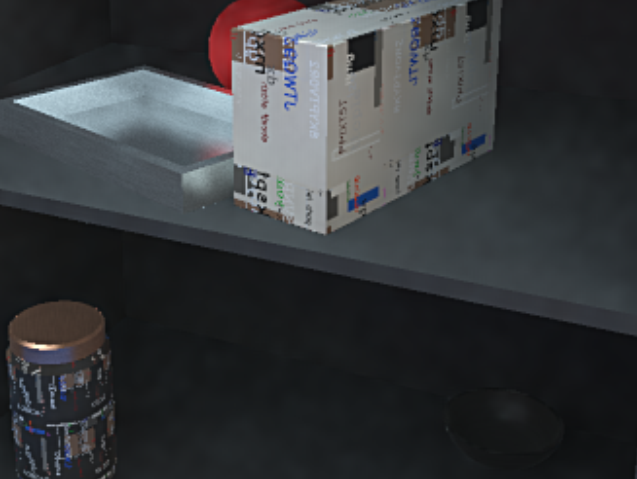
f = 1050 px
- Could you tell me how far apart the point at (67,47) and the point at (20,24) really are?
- 6.4 cm
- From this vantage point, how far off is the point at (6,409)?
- 83.4 cm
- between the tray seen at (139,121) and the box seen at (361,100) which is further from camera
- the tray
